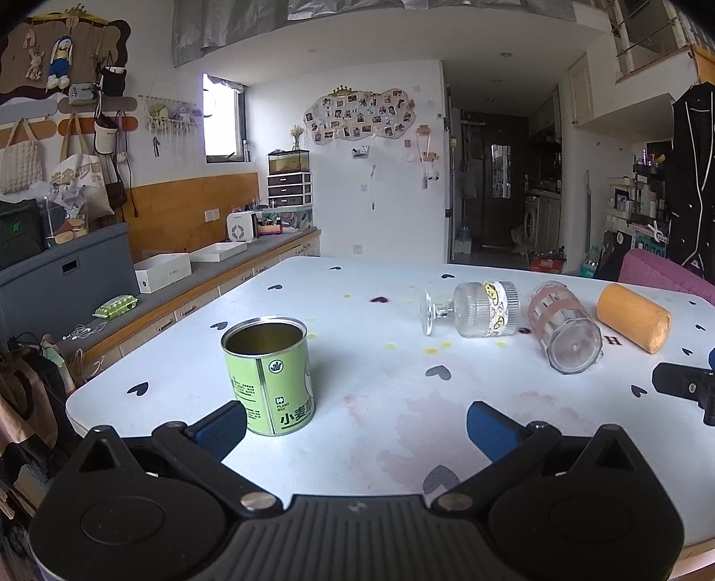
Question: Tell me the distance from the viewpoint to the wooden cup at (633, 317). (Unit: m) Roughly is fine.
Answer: Roughly 0.35 meters.

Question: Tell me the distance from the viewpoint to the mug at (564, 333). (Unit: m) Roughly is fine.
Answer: Roughly 0.31 meters.

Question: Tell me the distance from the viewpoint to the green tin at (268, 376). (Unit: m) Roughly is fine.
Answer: Roughly 0.24 meters.

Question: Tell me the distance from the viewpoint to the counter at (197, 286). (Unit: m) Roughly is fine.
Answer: Roughly 1.42 meters.

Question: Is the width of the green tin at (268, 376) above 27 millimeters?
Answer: Yes

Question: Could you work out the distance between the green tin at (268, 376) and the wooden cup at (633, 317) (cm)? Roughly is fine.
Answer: approx 47 centimeters

